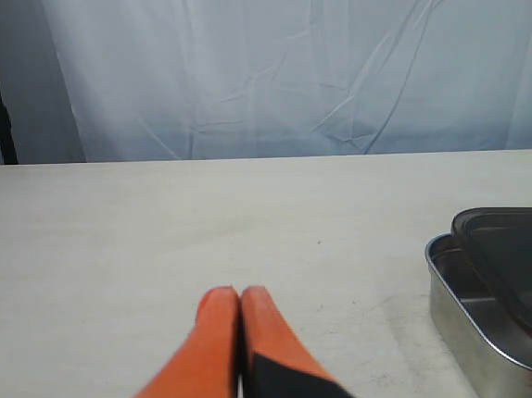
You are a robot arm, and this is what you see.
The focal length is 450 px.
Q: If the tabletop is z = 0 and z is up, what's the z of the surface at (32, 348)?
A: about 0 millimetres
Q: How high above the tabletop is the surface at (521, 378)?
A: about 47 millimetres
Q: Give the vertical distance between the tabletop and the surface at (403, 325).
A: about 0 millimetres
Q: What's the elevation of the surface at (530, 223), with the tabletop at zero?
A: about 64 millimetres
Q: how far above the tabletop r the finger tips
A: about 194 millimetres
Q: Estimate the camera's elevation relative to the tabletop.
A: about 280 millimetres
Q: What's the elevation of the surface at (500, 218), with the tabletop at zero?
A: about 67 millimetres
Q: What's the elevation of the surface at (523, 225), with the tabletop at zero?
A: about 64 millimetres
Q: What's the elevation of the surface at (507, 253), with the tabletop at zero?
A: about 65 millimetres
